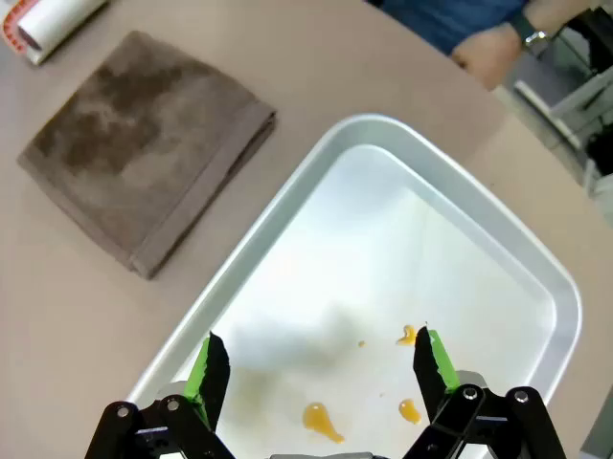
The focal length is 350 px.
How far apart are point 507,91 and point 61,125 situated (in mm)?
1731

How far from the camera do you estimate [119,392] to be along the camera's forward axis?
0.22 m

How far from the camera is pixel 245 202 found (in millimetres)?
255

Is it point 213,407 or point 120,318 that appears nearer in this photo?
point 213,407

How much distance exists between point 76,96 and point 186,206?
152mm

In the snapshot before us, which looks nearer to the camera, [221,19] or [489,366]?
[489,366]

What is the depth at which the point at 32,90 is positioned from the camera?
0.808 ft

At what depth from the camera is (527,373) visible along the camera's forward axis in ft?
0.85

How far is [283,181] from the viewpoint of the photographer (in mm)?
262

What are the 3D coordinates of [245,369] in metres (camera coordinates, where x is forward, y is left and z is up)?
(0.231, 0.043, -0.094)

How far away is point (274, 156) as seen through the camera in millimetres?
264

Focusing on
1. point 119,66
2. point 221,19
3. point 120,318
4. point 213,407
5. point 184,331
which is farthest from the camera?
point 221,19

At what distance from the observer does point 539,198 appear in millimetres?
295

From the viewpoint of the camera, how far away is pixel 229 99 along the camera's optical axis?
0.26m

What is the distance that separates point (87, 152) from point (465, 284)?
1.058 ft

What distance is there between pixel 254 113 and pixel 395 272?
0.16 metres

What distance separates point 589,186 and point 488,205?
164.4 cm

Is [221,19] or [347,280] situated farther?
[221,19]

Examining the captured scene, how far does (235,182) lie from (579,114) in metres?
1.99

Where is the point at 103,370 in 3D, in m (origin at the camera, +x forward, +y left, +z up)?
(0.219, 0.153, -0.101)

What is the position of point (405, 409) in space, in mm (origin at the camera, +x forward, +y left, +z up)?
(242, -77, -135)

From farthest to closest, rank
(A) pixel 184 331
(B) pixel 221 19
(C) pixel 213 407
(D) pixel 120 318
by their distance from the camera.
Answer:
(B) pixel 221 19, (D) pixel 120 318, (A) pixel 184 331, (C) pixel 213 407

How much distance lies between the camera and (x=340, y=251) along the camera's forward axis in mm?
256
